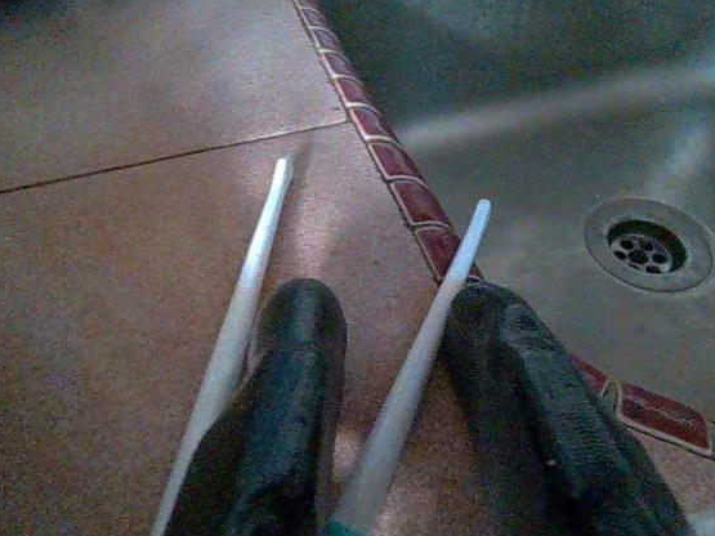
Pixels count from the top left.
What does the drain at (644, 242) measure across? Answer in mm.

80

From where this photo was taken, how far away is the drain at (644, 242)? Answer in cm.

34.5

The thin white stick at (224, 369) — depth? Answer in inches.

4.2

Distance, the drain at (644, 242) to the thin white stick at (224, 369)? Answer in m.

0.323

